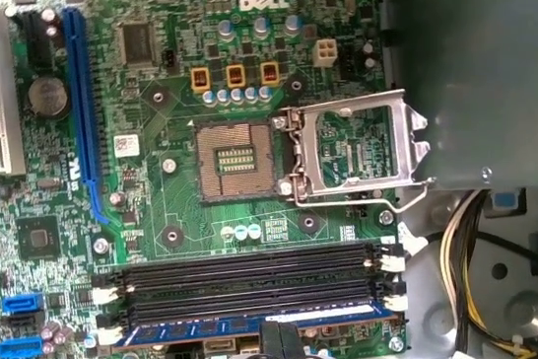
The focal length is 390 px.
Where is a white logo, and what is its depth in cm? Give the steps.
Position in the image: (260, 2)
Edges: (238, 4), (284, 0)
Size in the image = √((284 − 238)² + (4 − 0)²) = 46 px
Physical size ≈ 2.5 cm
Depth = focal length × physical size ÷ size in the image = 390 × 2.5 ÷ 46 = 21.2 cm
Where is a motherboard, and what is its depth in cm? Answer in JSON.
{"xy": [130, 228], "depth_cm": 21.1}
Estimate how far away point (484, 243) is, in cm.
23.0
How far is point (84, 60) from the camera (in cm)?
19.9
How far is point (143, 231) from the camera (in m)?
0.21
